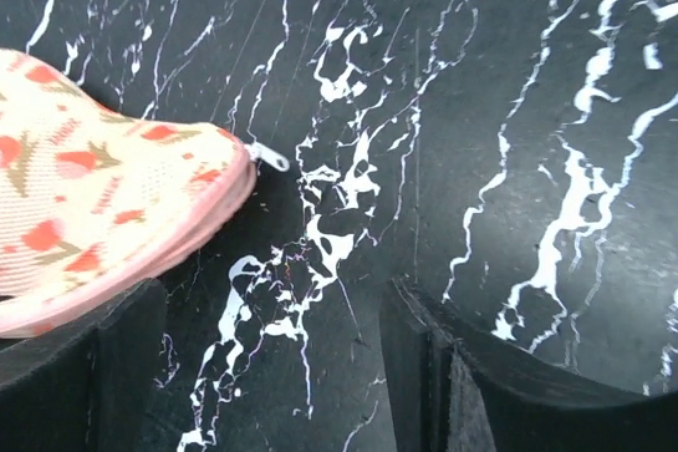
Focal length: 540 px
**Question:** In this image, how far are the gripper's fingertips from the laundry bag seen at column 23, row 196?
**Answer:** 8.0 in

